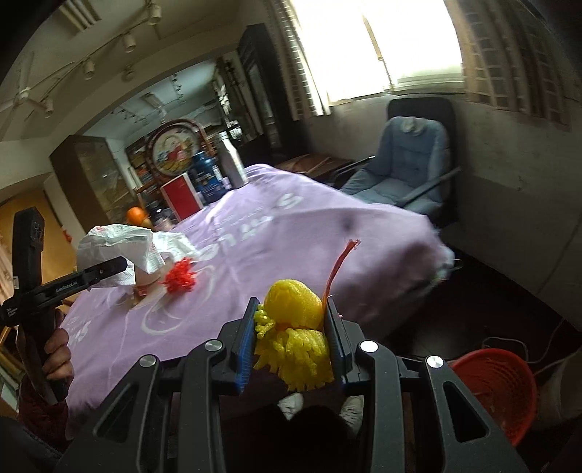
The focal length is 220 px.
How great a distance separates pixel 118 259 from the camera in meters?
0.203

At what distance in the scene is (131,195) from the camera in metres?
3.002

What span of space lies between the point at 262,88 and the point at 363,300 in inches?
82.29

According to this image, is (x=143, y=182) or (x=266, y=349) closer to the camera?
(x=266, y=349)

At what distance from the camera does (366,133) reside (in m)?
1.195

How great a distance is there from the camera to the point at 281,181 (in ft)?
1.971

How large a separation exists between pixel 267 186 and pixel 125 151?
5352mm

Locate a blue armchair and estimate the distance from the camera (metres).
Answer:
(404,164), 0.909 metres

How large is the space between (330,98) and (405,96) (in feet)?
2.071

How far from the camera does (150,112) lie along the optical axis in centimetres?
319.8

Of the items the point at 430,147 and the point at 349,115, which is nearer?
the point at 430,147

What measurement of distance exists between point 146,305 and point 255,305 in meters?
0.353

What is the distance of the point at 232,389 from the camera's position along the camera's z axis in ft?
0.212

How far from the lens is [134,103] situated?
93.96 inches

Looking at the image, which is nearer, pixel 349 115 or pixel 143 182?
pixel 349 115

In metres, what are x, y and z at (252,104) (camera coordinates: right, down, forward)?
(-0.440, -1.575, 2.070)

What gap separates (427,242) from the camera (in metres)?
0.242

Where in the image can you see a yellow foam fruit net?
(295, 328)

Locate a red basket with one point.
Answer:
(495,386)

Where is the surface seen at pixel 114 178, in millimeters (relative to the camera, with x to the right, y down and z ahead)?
(-2727, -1070, 2499)

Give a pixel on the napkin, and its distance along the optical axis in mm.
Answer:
[120,244], 200 mm
